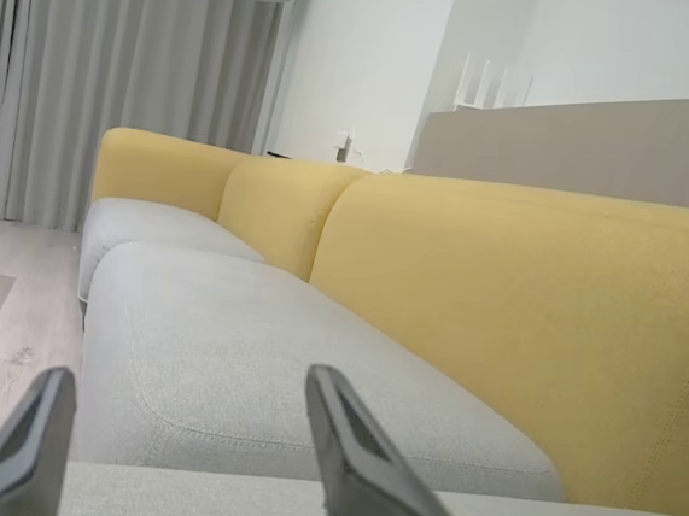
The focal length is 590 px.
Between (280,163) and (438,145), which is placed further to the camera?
(280,163)

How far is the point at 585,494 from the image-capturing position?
0.810 metres

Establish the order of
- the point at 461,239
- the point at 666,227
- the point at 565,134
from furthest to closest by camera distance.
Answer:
the point at 565,134 → the point at 461,239 → the point at 666,227

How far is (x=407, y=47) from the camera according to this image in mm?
2213

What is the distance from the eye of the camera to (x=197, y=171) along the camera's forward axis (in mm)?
2766

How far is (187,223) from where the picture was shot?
2144mm

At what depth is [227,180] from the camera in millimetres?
2792

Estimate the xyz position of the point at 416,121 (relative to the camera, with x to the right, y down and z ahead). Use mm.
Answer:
(209, -424, 2038)

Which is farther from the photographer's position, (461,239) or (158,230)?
(158,230)

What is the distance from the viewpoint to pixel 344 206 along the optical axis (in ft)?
5.515

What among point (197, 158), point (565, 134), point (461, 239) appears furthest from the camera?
point (197, 158)

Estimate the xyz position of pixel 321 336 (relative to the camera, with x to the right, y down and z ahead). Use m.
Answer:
(-0.036, 0.122, 0.936)

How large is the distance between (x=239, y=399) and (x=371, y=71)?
2.007 m

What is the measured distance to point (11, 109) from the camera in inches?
124.71

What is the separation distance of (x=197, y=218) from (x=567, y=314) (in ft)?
5.678

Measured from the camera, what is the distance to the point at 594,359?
0.856m

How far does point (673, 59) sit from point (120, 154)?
205.3 centimetres

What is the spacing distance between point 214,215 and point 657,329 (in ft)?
7.401

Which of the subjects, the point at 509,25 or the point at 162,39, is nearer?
the point at 509,25

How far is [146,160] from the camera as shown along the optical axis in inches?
106.27

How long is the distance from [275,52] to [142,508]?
12.034 feet

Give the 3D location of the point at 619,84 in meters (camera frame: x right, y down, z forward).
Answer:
(0.654, -0.417, 1.715)

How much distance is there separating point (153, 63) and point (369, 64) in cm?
161.9
